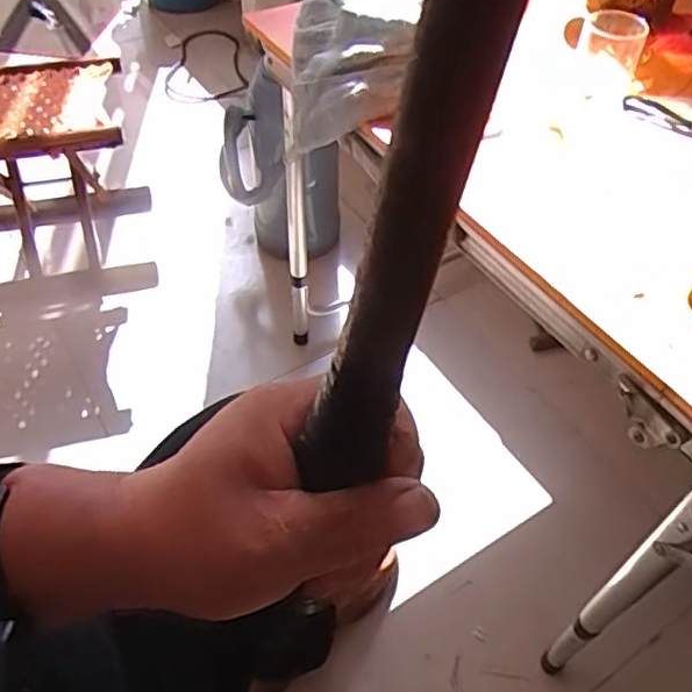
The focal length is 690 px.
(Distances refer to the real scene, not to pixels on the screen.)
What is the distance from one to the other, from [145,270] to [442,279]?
0.545 metres

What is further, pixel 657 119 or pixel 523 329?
pixel 523 329

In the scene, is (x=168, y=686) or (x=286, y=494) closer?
(x=286, y=494)

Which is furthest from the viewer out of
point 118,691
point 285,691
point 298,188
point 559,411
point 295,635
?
point 559,411

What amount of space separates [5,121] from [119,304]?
343 mm

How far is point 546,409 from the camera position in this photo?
1123mm

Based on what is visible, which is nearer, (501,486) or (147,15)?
(501,486)

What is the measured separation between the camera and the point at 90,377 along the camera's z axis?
3.783 feet

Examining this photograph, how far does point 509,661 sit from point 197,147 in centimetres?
130.9

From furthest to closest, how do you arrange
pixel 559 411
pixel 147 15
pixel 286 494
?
pixel 147 15
pixel 559 411
pixel 286 494

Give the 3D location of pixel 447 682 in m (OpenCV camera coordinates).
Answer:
(0.121, 0.399, 0.841)

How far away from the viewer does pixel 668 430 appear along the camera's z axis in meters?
0.459

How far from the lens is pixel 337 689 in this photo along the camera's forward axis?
0.827 meters

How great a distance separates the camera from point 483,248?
0.561 meters

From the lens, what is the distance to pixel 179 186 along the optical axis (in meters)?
1.625

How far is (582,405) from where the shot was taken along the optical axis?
3.547 ft

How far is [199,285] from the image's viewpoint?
1634 mm

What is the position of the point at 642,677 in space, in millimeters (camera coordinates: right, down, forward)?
(364, 404, 861)

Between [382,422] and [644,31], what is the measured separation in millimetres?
595

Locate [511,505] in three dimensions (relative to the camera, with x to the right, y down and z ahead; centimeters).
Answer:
(23.5, 22.5, 99.1)

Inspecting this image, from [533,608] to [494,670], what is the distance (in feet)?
0.308

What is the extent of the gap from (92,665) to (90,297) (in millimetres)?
947

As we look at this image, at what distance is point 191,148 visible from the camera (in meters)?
1.654
